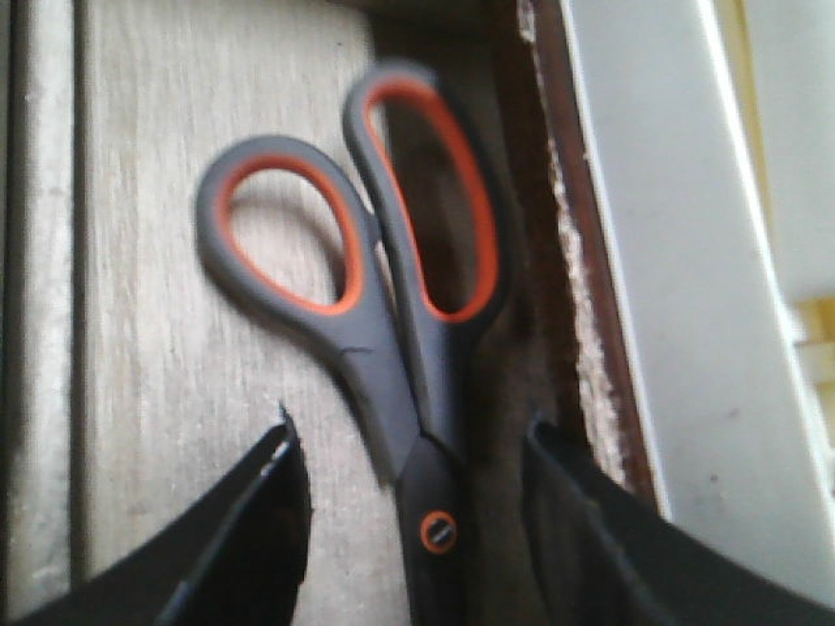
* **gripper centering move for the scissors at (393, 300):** left 0.009 m, up 0.012 m
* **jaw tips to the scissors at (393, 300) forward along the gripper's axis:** 0.057 m
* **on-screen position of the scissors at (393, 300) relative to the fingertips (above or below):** above
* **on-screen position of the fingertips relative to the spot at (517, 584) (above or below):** above
